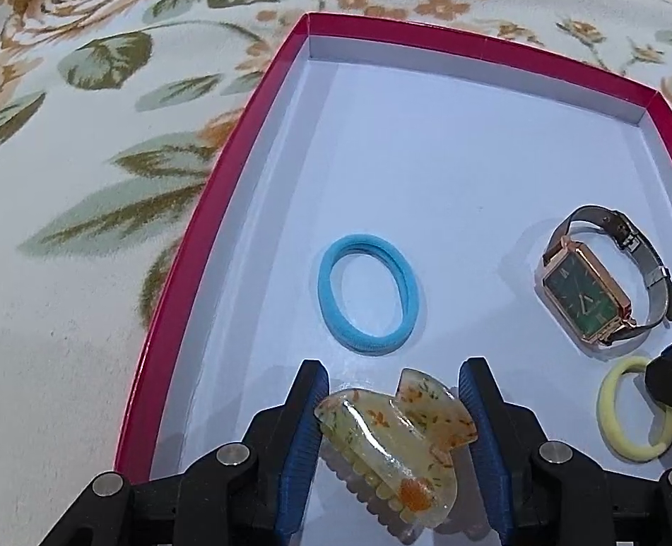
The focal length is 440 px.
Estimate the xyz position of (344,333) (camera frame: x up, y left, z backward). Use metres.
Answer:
(-0.019, -0.003, -0.138)

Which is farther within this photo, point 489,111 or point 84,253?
point 489,111

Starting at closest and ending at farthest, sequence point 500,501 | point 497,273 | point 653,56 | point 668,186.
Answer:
1. point 500,501
2. point 497,273
3. point 668,186
4. point 653,56

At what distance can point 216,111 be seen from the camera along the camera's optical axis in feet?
0.674

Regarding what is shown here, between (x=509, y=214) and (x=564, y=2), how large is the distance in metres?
0.238

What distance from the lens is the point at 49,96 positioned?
0.783 feet

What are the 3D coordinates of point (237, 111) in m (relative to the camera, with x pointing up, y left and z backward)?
(0.079, 0.051, -0.203)

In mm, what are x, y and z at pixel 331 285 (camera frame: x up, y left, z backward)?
(-4, 2, -148)

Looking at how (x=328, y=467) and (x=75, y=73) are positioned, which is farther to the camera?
(x=75, y=73)

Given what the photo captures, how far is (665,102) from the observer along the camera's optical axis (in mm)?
182

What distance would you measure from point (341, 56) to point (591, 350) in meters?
0.189

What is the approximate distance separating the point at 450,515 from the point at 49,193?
0.219 metres

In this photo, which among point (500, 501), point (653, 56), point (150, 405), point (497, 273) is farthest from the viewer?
point (653, 56)

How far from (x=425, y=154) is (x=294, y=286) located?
85mm

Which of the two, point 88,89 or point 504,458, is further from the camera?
point 88,89

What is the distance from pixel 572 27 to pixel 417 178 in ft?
0.681

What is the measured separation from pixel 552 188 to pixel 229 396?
15.8cm

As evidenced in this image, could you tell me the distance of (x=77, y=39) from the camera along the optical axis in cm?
26.3

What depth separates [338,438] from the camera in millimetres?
100

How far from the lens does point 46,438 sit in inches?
4.75

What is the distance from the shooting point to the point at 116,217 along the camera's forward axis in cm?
16.4

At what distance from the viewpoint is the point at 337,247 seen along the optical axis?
0.501ft

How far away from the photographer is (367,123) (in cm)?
19.3
